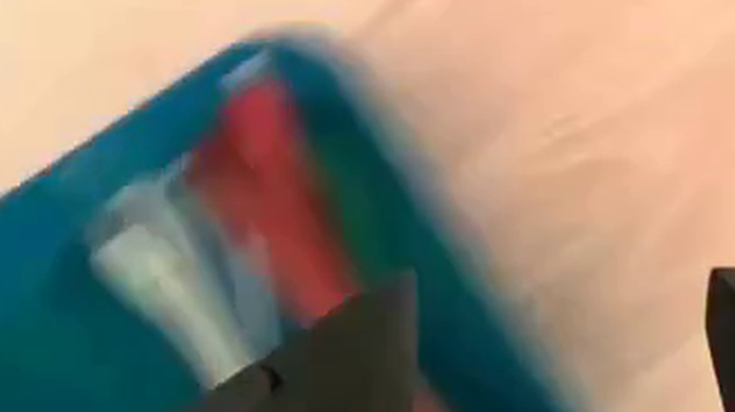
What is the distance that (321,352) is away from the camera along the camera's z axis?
0.079 metres

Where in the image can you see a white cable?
[164, 272]

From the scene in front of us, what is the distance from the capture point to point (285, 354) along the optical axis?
0.079m

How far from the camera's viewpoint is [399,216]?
22.5cm

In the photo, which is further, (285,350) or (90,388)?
(90,388)

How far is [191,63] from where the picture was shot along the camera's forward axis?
220 millimetres

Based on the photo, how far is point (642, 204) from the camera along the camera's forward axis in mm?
221

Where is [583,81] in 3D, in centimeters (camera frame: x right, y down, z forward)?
(6.7, -3.8, 21.5)

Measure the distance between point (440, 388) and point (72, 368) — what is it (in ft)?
0.350

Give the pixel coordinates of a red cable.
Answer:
(274, 171)

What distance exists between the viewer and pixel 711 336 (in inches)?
3.89

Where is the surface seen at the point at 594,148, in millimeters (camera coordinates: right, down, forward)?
(71, -18, 218)

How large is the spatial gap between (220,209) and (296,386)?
13.4cm

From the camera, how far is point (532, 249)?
0.739ft

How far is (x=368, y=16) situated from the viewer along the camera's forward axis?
215 mm

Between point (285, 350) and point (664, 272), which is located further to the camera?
point (664, 272)

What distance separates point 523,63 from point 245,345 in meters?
0.114

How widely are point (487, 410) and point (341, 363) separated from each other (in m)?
0.171

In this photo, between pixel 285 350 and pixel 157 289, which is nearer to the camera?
pixel 285 350
